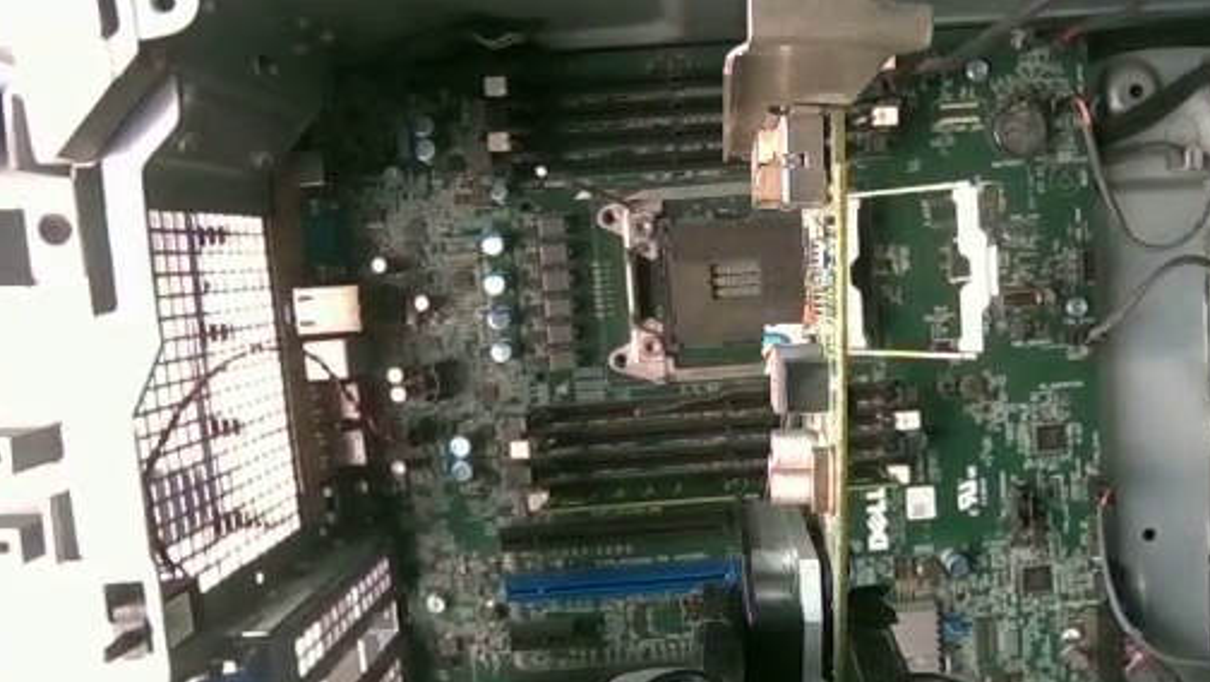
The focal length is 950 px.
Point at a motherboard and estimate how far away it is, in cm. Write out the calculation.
Location: (579, 286)
Edge pixels: (366, 380), (1095, 380)
Size in the image = 1095 - 366 = 729 px
Physical size ≈ 28.8 cm
Distance from the camera = focal length · physical size / size in the image = 950 · 28.8 / 729 = 37.5 cm
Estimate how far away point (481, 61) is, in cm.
35.9
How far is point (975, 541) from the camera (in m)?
0.383
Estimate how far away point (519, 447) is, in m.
0.355
